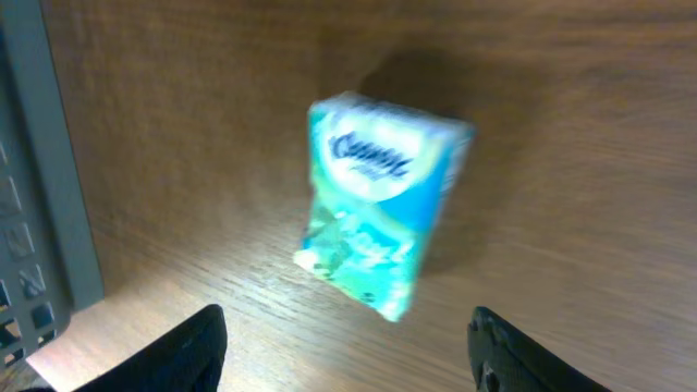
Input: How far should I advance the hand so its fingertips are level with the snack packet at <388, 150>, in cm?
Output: Roughly 3.6 centimetres.
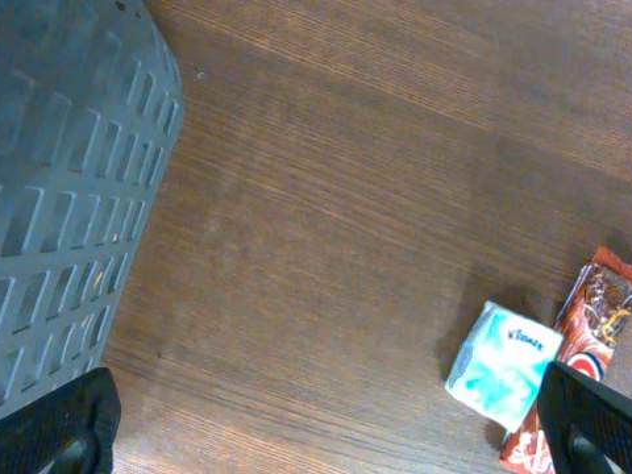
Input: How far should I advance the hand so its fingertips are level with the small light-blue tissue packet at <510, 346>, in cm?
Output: Roughly 16.1 centimetres.
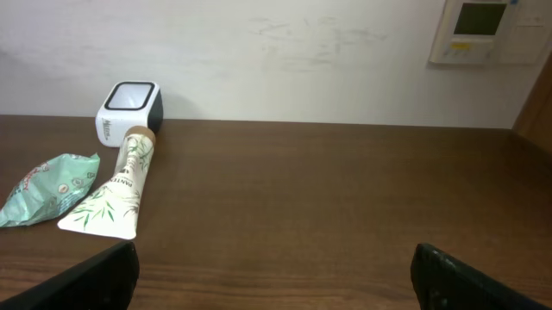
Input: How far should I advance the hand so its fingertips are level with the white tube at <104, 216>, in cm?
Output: Roughly 17.9 centimetres.
